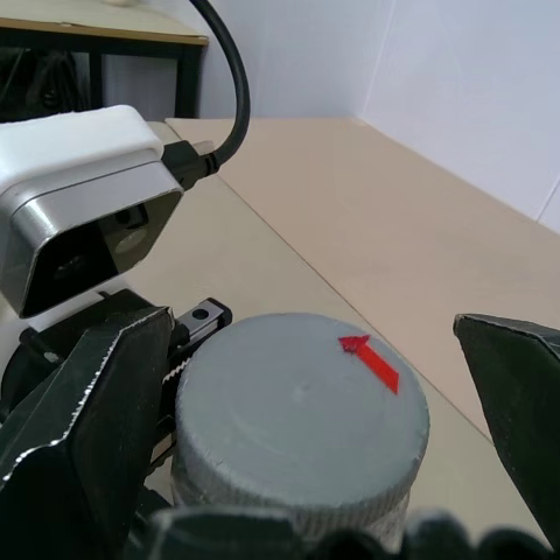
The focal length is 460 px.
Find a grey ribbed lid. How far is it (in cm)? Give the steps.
Location: (291, 425)
Endpoints: (179, 390), (426, 445)
Apparent span = √((426 − 179)² + (445 − 390)²) = 253 px
Physical span ≈ 4.6 cm
Depth = focal length × physical span / apparent span = 460 × 4.6 / 253 = 8.4 cm
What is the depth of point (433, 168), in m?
0.746
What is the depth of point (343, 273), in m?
0.436
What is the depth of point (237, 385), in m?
0.087
